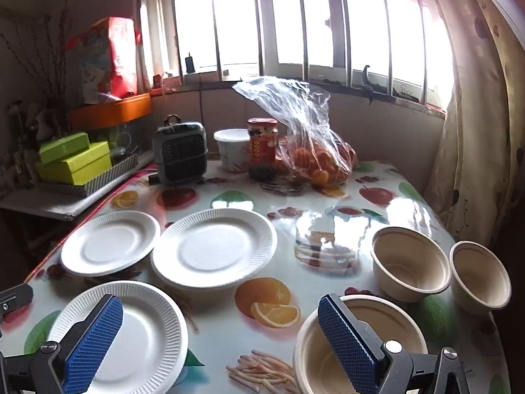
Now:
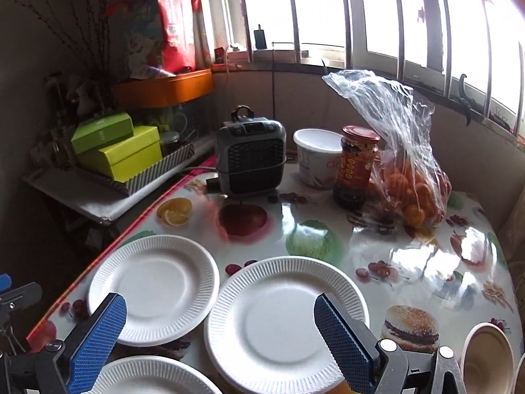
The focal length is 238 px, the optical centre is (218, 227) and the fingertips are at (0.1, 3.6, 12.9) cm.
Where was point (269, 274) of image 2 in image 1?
[198, 221]
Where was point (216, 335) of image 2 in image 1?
[160, 259]
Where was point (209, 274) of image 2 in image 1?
[153, 228]
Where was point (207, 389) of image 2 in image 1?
[159, 297]
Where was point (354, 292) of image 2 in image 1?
[266, 224]
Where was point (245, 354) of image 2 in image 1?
[184, 268]
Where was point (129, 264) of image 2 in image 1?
[92, 234]
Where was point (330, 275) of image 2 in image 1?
[244, 215]
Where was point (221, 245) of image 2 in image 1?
[161, 214]
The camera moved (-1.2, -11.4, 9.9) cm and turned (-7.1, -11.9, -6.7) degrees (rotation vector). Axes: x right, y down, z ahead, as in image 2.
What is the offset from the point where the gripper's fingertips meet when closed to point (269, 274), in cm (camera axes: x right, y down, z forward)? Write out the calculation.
Same point in image 1: (198, 221)
Lens distortion: small
Corrected for the turn = (198, 221) rotated by (7.1, 11.9, 6.7) degrees = (250, 192)
Disparity in y = 192 − 274 = -82 px
Pixels from centre = 192 − 227 = -35 px
Depth = (focal length × move down − pixels from centre × move ahead) / disparity = (238 × (-11.4) − (-35) × 9.9) / (-82) = (-2713.2 − (-346.5)) / (-82) = -2366.7 / (-82) = 28.9 cm
Right of the camera ≈ 6.3 cm
Down from the camera ≈ 5.8 cm
Offset = (right, down, depth) − fingertips = (6.3, 5.8, 28.9) − (0.1, 3.6, 12.9) = (6.2, 2.2, 16.0) cm
Between the fingers? no
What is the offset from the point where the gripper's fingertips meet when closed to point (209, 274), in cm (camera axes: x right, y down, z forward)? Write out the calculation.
Same point in image 1: (153, 228)
Lens distortion: small
Corrected for the turn = (153, 228) rotated by (7.1, 11.9, 6.7) degrees = (206, 194)
Disparity in y = 194 − 274 = -80 px
Pixels from centre = 194 − 227 = -33 px
Depth = (focal length × move down − pixels from centre × move ahead) / disparity = (238 × (-11.4) − (-33) × 9.9) / (-80) = (-2713.2 − (-326.7)) / (-80) = -2386.5 / (-80) = 29.8 cm
Right of the camera = (x − centre x) × depth / focal length = (209 − 218) × 29.8 / 238 = -1.1 cm
Down from the camera = (y − centre y) × depth / focal length = (274 − 227) × 29.8 / 238 = 5.9 cm
Offset = (right, down, depth) − fingertips = (-1.1, 5.9, 29.8) − (0.1, 3.6, 12.9) = (-1.2, 2.3, 16.9) cm
Between the fingers? no
